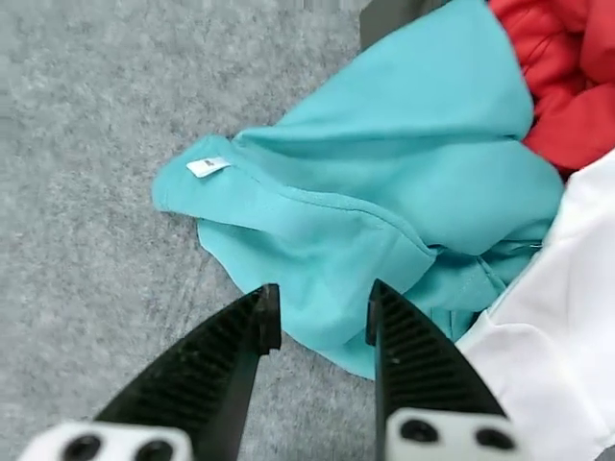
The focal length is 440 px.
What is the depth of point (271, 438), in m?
0.25
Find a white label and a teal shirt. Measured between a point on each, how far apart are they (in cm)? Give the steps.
White label: pixel (207, 168), depth ≈ 18.9 cm
Teal shirt: pixel (384, 183), depth ≈ 19.4 cm
Gap in the image plane ≈ 7.8 cm
Depth gap = 19.4 − 18.9 = 0.5 cm
Straight-line distance = √(gap in the image plane² + depth gap²) = √(7.8² + 0.5²) = 7.8 cm
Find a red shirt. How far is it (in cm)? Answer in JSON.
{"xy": [567, 86], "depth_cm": 19.9}
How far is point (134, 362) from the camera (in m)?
0.25
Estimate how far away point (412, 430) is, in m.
0.08
